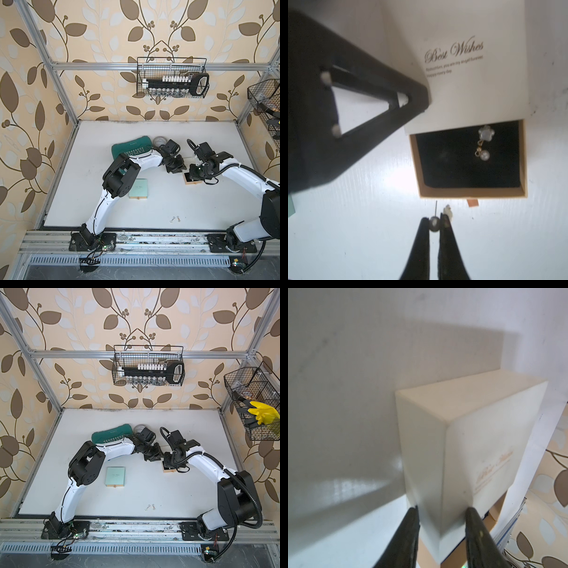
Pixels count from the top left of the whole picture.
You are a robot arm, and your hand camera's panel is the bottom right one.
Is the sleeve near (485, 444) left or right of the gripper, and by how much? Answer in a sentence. For the fingers to line up with the sleeve near (485, 444), the hand should shift 2 cm to the right.
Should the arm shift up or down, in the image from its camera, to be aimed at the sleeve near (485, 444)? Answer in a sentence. To face the sleeve near (485, 444) head-on, the arm should shift in its camera frame up.
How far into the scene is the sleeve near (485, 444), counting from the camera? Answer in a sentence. Measured from the camera, the sleeve near (485, 444) is 8 cm away.
